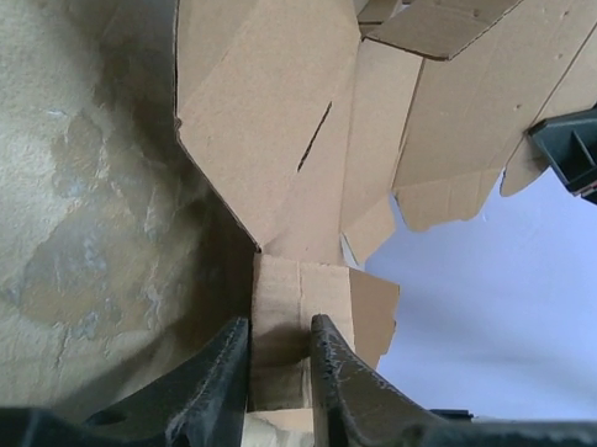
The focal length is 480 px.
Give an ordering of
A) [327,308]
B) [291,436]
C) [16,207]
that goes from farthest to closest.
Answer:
1. [291,436]
2. [327,308]
3. [16,207]

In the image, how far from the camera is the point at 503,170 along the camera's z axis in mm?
353

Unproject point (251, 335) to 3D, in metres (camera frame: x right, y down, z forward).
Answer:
(-0.014, 0.033, 0.141)

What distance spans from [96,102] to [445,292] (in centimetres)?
71.9

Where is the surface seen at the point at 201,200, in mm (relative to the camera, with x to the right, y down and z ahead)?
(-34, -8, 168)

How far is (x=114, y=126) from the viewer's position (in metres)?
0.117

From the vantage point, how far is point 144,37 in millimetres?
128

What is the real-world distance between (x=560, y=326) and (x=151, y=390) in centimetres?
78.1

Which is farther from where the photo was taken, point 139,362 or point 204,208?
point 204,208

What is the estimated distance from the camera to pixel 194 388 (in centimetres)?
8.7

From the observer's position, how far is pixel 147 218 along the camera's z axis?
0.135 m

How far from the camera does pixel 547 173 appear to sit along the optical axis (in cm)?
67.7

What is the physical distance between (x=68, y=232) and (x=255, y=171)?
0.174ft

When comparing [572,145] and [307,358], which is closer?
[307,358]

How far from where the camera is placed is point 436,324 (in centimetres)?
77.4

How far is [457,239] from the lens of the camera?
73.3cm

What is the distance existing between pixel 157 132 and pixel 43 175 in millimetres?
44

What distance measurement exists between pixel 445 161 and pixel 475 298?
49.1 centimetres

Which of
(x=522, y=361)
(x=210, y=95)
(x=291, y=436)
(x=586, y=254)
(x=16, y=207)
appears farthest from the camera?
(x=522, y=361)

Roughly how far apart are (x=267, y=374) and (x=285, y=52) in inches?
3.63

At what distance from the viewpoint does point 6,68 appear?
8.7cm

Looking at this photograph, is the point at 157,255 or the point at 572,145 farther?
the point at 572,145

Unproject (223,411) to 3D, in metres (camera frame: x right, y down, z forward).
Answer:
(-0.015, 0.039, 0.098)
